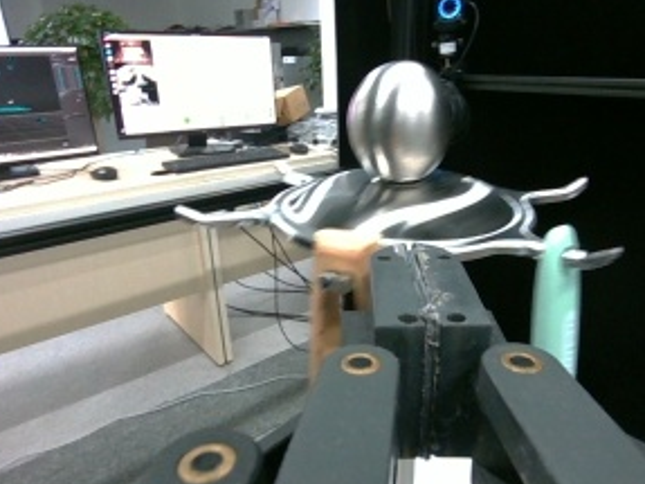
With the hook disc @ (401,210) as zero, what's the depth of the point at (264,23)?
About 550 cm.
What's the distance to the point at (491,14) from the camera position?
About 122 cm.
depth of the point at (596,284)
About 115 cm.
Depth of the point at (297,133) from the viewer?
About 210 cm.
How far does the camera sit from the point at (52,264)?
About 147 cm.
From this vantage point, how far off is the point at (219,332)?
About 189 cm.
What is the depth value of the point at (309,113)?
About 220 cm.
